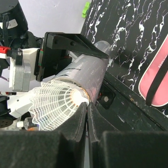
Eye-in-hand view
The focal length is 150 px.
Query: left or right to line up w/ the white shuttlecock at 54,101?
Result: Going by the photo, left.
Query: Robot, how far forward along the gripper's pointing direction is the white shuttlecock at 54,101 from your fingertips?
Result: I'd say 21 mm.
